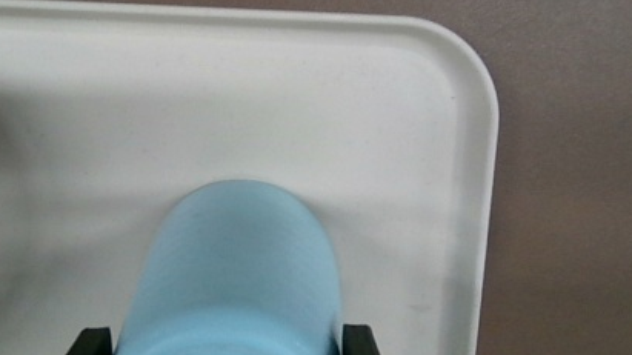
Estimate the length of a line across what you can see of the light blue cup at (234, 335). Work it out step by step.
Real size ≈ 5.1 cm
Opposite edges: (120, 335), (337, 335)
Size in pixels = 337 - 120 = 217 px
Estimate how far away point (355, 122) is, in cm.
20.5
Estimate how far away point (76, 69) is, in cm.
20.2
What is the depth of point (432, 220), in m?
0.210
